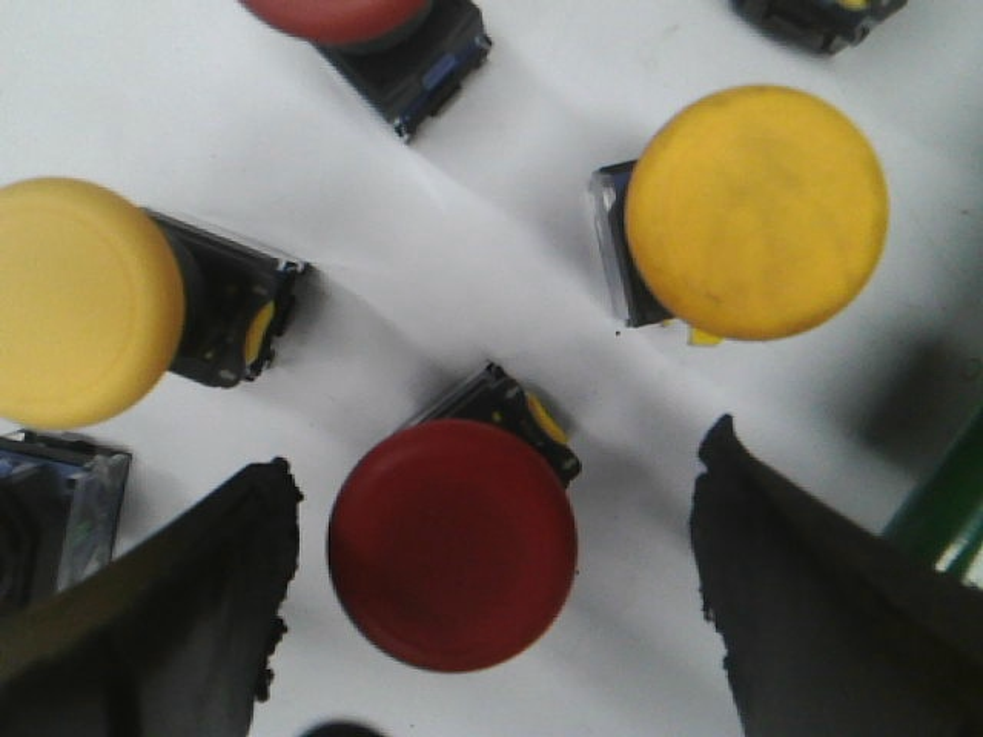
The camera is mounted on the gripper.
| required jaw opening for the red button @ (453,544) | 38 mm |
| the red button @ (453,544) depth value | 113 mm |
